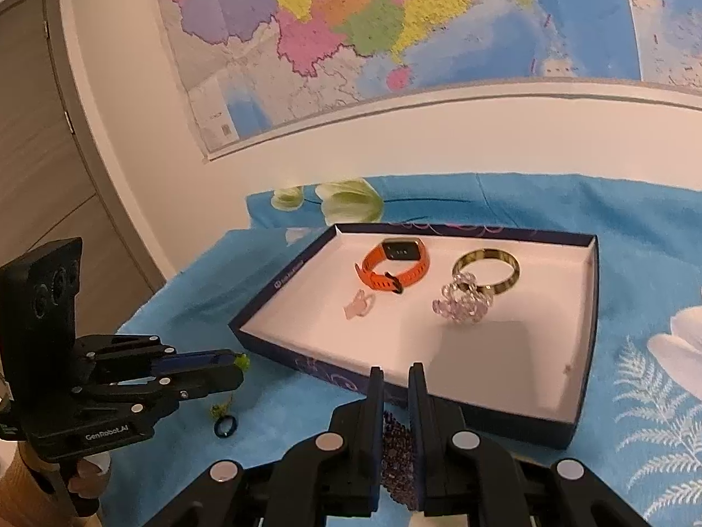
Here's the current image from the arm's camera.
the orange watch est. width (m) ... 0.069
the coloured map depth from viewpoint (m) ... 0.333
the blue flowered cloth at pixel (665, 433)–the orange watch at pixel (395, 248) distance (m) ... 0.291
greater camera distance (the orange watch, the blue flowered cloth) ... orange watch
